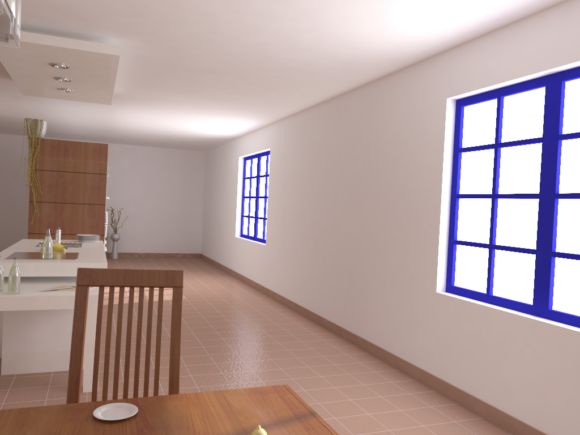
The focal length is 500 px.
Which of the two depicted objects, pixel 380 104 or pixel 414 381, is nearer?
pixel 414 381

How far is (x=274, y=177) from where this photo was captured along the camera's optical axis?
23.5 feet

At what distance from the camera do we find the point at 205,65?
4.42 m

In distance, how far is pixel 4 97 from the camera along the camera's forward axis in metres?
6.36

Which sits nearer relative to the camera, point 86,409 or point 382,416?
point 86,409

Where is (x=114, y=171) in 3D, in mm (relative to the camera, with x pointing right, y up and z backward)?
(-3876, 1005, -11071)

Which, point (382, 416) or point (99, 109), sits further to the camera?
point (99, 109)

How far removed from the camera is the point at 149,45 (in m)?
3.94

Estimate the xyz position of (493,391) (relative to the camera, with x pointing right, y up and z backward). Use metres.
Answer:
(1.28, -1.10, -3.17)

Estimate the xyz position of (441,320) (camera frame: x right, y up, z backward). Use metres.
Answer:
(1.10, -0.75, -3.66)

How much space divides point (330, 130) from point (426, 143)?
5.80 ft

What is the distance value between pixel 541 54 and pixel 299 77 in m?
2.25

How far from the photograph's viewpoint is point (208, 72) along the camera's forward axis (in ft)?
15.3

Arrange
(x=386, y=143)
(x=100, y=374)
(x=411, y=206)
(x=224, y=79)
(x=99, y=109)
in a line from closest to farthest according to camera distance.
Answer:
(x=100, y=374), (x=411, y=206), (x=386, y=143), (x=224, y=79), (x=99, y=109)

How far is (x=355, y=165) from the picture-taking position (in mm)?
4947

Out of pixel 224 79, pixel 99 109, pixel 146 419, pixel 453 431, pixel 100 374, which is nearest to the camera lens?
pixel 146 419

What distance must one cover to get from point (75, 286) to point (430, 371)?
8.70 ft

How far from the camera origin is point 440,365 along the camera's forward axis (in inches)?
143

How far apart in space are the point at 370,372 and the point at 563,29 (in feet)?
8.94

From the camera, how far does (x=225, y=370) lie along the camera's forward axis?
3883 millimetres

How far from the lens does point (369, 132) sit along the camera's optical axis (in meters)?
4.73

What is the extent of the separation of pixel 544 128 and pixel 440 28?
3.04 ft

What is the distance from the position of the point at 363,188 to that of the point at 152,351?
2.41 m
